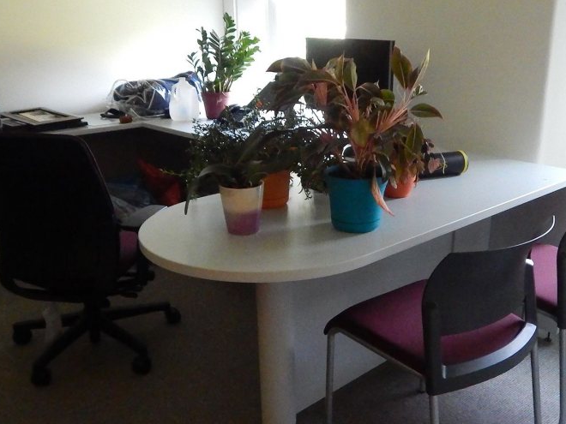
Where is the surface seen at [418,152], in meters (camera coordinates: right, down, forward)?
(0.36, -0.16, 1.58)

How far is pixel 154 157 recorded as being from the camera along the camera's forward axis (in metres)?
4.32

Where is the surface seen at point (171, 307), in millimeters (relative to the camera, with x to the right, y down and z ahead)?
(-544, 466, 2889)

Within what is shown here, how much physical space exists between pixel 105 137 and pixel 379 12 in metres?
2.15

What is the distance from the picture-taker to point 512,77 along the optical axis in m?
2.56

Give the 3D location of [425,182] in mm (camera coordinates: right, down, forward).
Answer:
(531, -108, 2201)

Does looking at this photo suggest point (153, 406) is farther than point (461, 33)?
No

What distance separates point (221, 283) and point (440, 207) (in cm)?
164

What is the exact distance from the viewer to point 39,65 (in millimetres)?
3949

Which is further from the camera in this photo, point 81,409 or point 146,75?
point 146,75

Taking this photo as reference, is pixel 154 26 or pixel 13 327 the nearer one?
pixel 13 327

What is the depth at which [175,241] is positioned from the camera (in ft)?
5.46

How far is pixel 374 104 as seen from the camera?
156 cm

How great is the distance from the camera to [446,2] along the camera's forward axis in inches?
107

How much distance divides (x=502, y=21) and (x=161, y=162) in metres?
2.56

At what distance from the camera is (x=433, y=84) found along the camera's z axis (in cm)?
288

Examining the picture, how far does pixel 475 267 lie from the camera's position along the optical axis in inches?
59.0

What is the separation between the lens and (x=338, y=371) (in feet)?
7.35

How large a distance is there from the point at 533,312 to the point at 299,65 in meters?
0.99

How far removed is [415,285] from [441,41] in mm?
1349

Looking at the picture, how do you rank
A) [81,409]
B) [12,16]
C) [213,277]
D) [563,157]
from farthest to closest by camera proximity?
[12,16], [563,157], [81,409], [213,277]

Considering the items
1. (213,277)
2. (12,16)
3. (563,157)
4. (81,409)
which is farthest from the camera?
(12,16)

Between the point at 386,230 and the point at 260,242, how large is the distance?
1.21 feet
